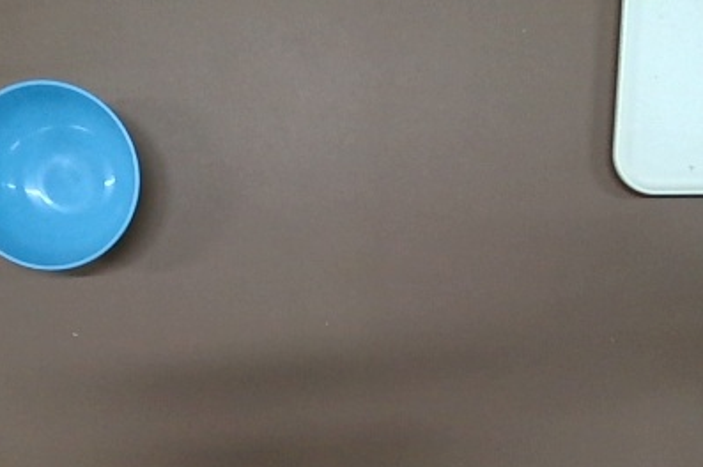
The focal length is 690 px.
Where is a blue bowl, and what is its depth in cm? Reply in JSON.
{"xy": [48, 177], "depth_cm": 52.7}
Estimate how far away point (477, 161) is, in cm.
53.3
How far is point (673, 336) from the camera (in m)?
0.552
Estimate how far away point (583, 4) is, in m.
0.516
